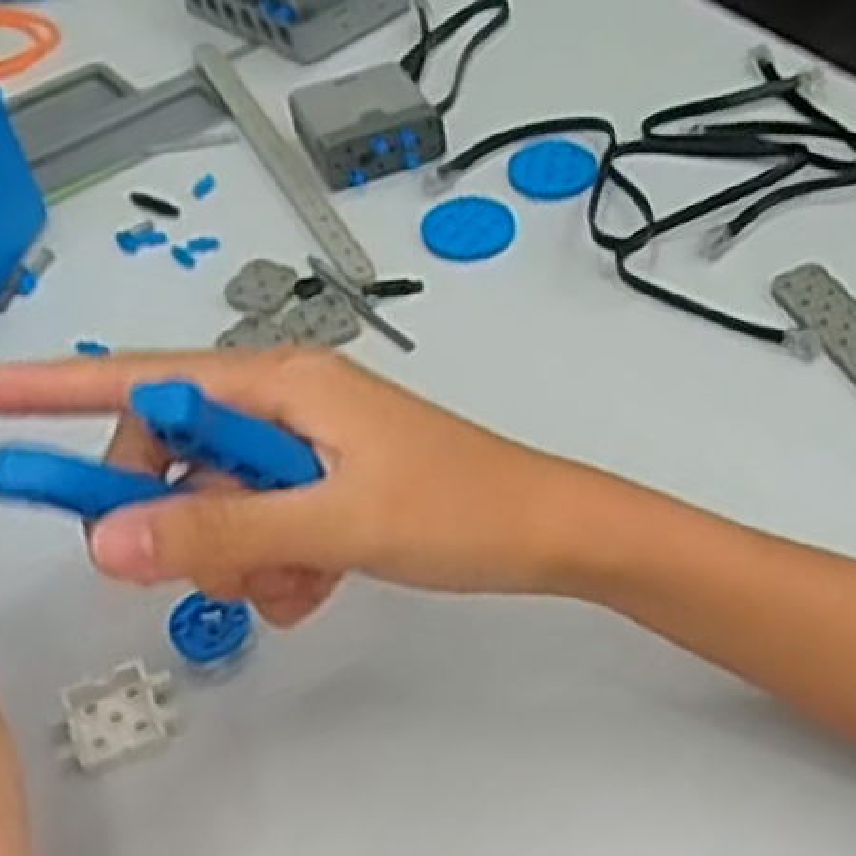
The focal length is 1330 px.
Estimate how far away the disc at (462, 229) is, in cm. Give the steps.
Edge pixels: (420, 229), (516, 229)
Physical span ~ 4.1 cm
Span in the image = 516 - 420 = 96 px
Depth = focal length * physical span / span in the image = 1330 * 4.1 / 96 = 56.8 cm
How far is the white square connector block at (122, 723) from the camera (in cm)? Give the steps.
Edge pixels: (53, 736), (173, 683)
Physical span ~ 4.0 cm
Span in the image = sqrt((173 - 53)**2 + (736 - 683)**2) = 131 px
Depth = focal length * physical span / span in the image = 1330 * 4.0 / 131 = 40.6 cm
